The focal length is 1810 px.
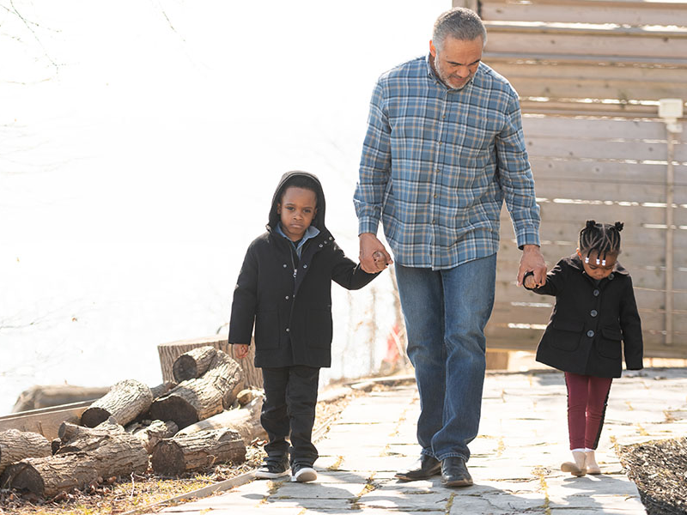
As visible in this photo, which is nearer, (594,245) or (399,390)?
(594,245)

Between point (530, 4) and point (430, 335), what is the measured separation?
1156 centimetres

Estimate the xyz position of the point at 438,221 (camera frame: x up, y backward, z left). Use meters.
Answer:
(0.17, -8.55, -0.45)

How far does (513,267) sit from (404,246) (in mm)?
11435

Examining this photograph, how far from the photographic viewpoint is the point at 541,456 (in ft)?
32.2

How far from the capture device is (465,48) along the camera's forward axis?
26.1 ft

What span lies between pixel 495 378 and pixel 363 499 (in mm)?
9663

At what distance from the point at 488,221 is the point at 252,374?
5.55 metres

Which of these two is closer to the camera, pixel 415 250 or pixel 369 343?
pixel 415 250

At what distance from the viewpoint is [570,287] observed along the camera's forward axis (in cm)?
870

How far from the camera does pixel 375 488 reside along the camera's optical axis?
8382 mm

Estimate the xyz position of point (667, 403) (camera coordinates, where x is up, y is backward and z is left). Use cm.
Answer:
(-111, -1376, -247)

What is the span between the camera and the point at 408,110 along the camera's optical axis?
8570mm

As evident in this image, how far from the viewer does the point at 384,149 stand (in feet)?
28.9

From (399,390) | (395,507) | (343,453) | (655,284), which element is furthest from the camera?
(655,284)

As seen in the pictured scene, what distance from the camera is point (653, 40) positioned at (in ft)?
64.8

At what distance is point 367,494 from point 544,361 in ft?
3.83

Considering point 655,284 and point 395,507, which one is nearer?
point 395,507

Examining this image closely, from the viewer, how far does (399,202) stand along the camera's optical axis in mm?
8749

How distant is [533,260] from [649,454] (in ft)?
5.55

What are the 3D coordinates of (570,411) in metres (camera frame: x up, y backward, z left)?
(-0.75, -8.76, -1.10)

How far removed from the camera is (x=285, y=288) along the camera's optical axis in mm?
9149

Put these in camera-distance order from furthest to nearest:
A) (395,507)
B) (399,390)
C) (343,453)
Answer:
(399,390) > (343,453) > (395,507)
